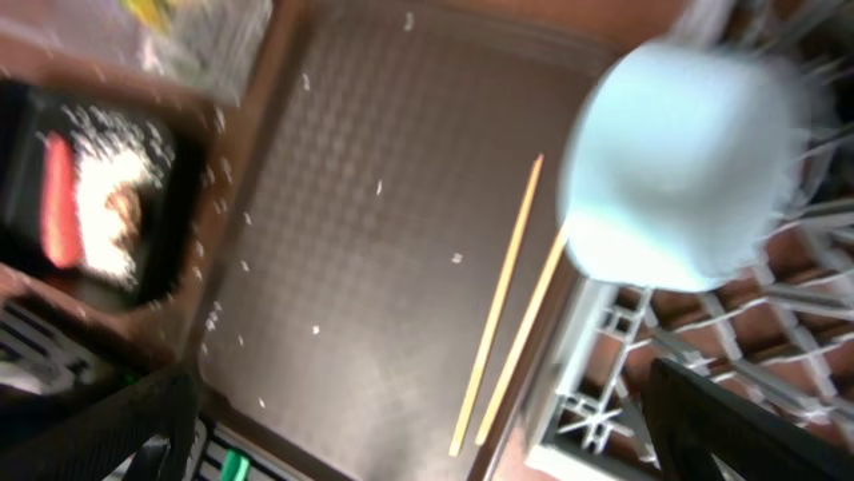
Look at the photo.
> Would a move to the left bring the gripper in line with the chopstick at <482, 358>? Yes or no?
No
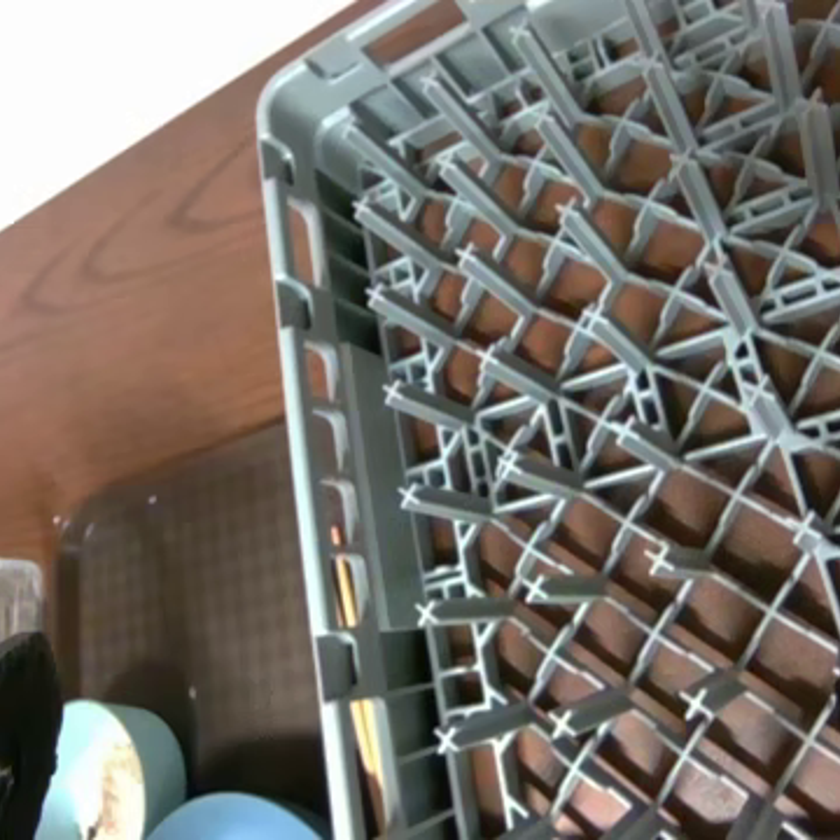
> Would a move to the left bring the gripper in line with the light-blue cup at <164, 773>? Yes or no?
Yes
